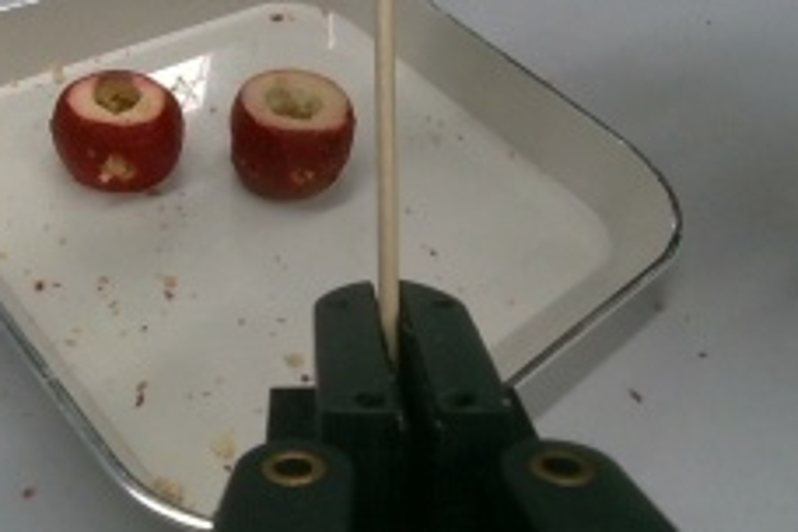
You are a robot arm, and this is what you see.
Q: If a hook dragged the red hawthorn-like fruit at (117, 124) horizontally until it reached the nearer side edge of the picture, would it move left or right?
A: Left.
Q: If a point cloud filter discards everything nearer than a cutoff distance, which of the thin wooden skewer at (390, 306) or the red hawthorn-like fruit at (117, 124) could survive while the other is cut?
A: The red hawthorn-like fruit.
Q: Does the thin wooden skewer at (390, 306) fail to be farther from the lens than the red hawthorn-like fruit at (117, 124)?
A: Yes.
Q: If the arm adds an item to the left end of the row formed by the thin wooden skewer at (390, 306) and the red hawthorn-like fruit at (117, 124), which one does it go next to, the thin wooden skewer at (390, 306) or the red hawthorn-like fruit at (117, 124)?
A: The red hawthorn-like fruit.
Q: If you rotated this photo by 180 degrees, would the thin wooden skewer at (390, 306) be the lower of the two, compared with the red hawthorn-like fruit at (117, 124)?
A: No.
